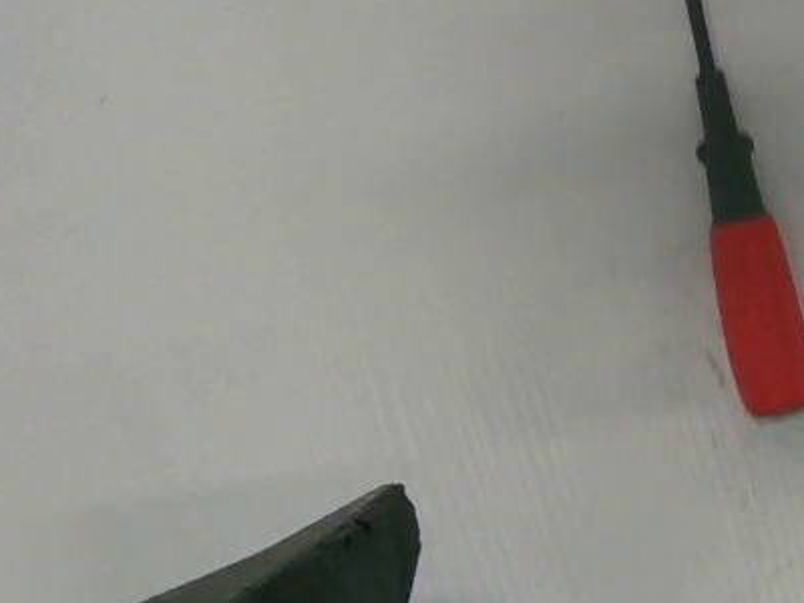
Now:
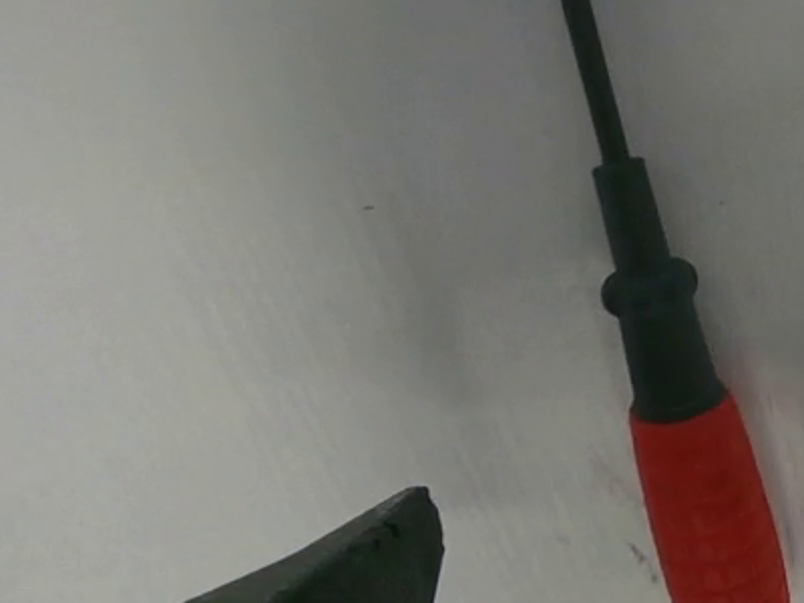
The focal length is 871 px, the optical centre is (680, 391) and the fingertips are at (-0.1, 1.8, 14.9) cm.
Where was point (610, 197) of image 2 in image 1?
[703, 95]
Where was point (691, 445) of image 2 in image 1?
[747, 239]
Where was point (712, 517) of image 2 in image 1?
[759, 288]
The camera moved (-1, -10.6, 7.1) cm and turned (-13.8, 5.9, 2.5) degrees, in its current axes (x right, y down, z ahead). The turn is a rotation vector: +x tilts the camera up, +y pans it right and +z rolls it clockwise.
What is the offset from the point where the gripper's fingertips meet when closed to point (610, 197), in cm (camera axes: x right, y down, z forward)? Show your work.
In image 1: (703, 95)
Lens distortion: small
Corrected for the turn = (703, 95) rotated by (13.8, -5.9, -2.5) degrees = (590, -166)
Shift in y = -166 - 197 = -363 px
Pixels from centre = -166 - 391 = -557 px
Depth = (focal length * move down - pixels from centre * move ahead) / shift = (871 * (-10.6) - (-557) * 7.1) / (-363) = (-9232.6 - (-3954.7)) / (-363) = -5277.9 / (-363) = 14.5 cm
Right of the camera = (x - centre x) * depth / focal length = (610 - 680) * 14.5 / 871 = -1.2 cm
Down from the camera = (y - centre y) * depth / focal length = (197 - 391) * 14.5 / 871 = -3.2 cm
Offset = (right, down, depth) - fingertips = (-1.2, -3.2, 14.5) - (-0.1, 1.8, 14.9) = (-1.1, -5.0, -0.4) cm
If I closed now, would that point be between the fingertips? no
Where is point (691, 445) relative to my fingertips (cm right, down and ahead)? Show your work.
In image 1: (747, 239)
Lens distortion: small
Corrected for the turn = (747, 239) rotated by (13.8, -5.9, -2.5) degrees = (646, 8)
Shift in y = 8 - 445 = -437 px
Pixels from centre = 8 - 391 = -383 px
Depth = (focal length * move down - pixels from centre * move ahead) / shift = (871 * (-10.6) - (-383) * 7.1) / (-437) = (-9232.6 - (-2719.3)) / (-437) = -6513.3 / (-437) = 14.9 cm
Right of the camera = (x - centre x) * depth / focal length = (691 - 680) * 14.9 / 871 = 0.2 cm
Down from the camera = (y - centre y) * depth / focal length = (445 - 391) * 14.9 / 871 = 0.9 cm
Offset = (right, down, depth) - fingertips = (0.2, 0.9, 14.9) - (-0.1, 1.8, 14.9) = (0.3, -0.9, 0.0) cm
If I closed now, would that point be between the fingertips? maybe
